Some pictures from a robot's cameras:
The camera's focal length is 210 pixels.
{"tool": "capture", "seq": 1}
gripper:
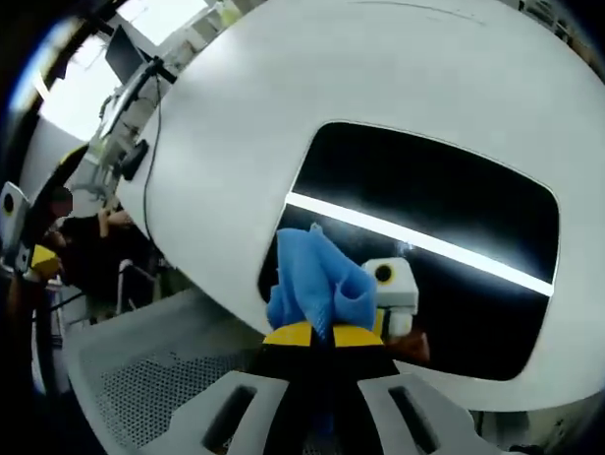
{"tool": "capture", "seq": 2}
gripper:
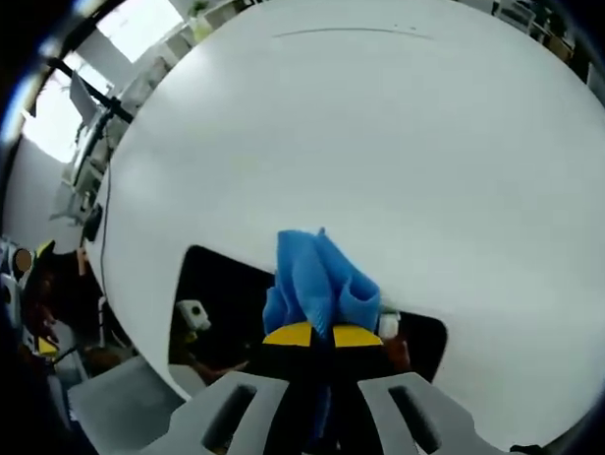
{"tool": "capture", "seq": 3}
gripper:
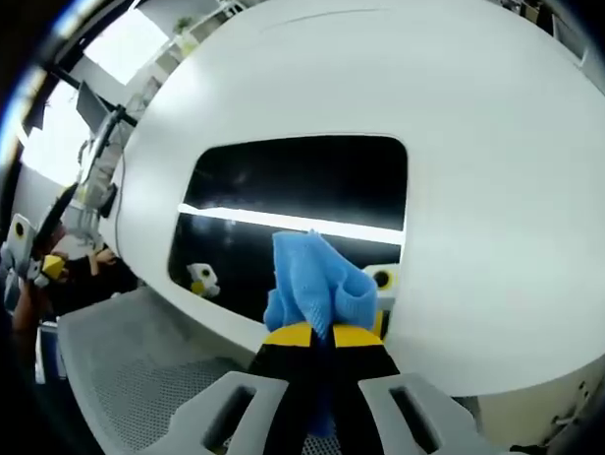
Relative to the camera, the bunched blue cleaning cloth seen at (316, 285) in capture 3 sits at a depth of 11.1 cm.
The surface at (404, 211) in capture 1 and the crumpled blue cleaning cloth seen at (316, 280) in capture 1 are 7.3 cm apart.
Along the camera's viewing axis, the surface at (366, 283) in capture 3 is 11.1 cm out.
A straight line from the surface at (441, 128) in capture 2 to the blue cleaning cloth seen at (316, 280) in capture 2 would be 17.3 cm long.
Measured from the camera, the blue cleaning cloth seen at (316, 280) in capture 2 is 11.3 cm away.
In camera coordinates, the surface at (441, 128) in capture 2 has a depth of 14.4 cm.
